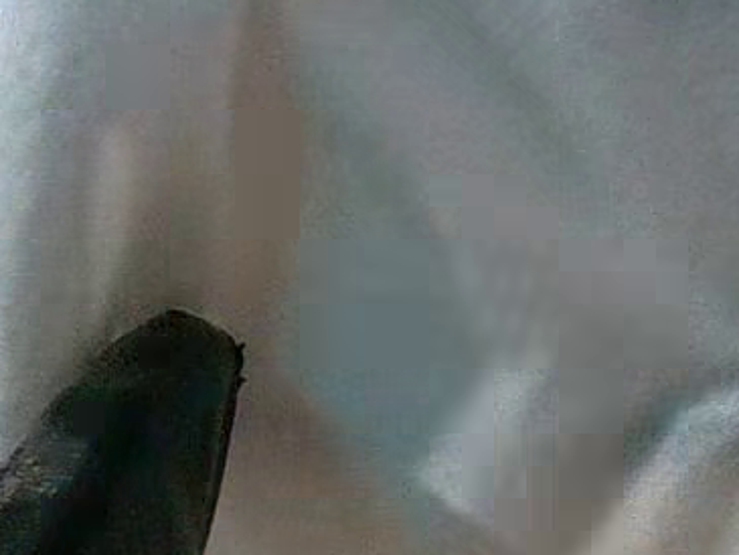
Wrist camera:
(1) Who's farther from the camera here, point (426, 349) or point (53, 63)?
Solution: Point (426, 349).
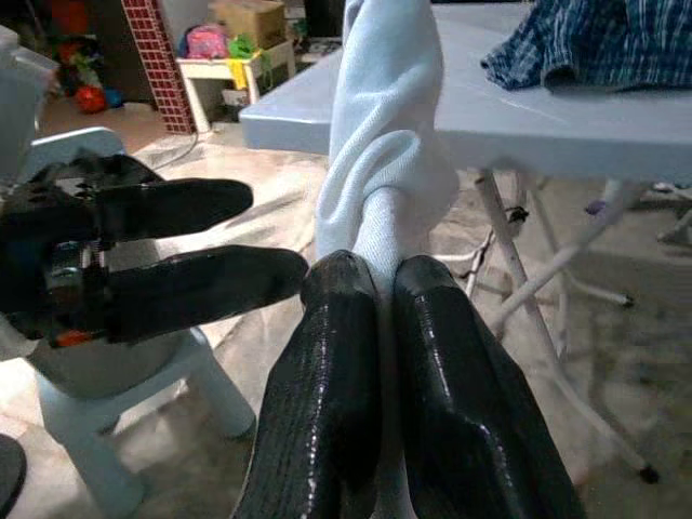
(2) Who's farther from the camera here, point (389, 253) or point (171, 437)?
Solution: Point (171, 437).
